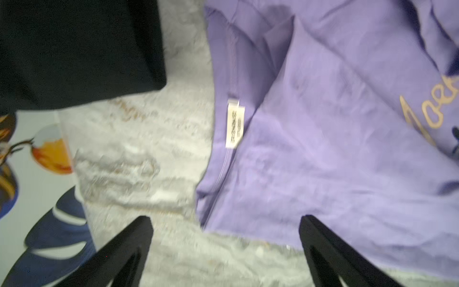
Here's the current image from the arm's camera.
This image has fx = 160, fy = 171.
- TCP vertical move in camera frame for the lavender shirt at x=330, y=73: Up.
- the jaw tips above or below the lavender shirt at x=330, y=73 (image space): Below.
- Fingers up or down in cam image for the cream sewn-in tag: Up.
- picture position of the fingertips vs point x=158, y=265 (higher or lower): Higher.
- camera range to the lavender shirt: 14.3 cm.
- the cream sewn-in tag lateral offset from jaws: Right: 0.9 cm.
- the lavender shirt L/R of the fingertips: Right.
